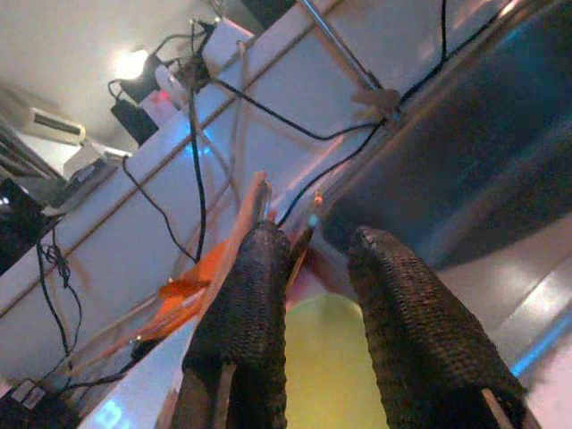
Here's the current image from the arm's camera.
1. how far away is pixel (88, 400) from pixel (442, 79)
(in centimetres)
70.2cm
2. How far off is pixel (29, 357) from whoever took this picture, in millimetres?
530mm
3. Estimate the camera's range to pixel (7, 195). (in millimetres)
541mm
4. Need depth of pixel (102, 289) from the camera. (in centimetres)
53.7cm
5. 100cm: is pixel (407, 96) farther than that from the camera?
No
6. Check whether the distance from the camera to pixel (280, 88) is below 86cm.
Yes
